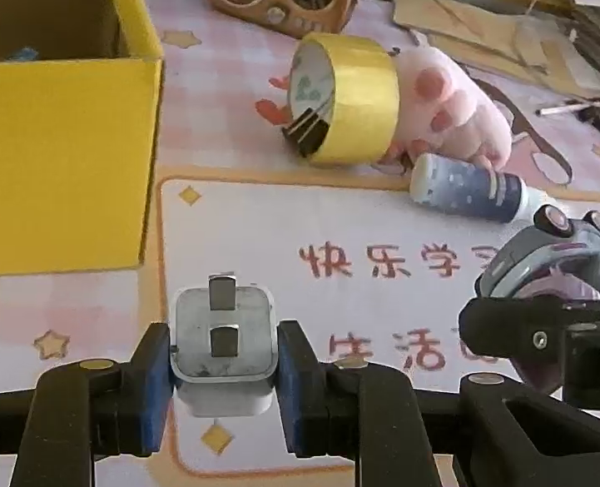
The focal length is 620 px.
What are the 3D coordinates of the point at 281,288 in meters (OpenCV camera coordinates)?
(-0.009, 0.023, 0.319)

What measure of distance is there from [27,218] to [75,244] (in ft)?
0.092

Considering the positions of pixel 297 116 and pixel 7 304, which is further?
pixel 297 116

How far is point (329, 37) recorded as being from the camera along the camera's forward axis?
0.375 meters

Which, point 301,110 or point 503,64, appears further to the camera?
point 503,64

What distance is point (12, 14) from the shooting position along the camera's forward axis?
375 millimetres

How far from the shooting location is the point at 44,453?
0.237 feet

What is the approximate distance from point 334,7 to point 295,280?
11.73 inches

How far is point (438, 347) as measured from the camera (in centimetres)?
31.5

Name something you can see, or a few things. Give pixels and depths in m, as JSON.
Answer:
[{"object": "white plug adapter", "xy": [225, 341], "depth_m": 0.127}]

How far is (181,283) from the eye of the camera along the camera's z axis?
305 mm

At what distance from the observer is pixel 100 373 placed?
9.8cm

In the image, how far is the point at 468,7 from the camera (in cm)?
71.1

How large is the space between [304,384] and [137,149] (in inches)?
6.81

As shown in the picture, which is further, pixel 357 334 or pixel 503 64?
pixel 503 64

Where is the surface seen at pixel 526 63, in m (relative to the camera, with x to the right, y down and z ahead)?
(0.250, -0.189, 0.627)

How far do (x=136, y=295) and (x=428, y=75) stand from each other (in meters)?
0.226

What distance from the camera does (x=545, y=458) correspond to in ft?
0.241
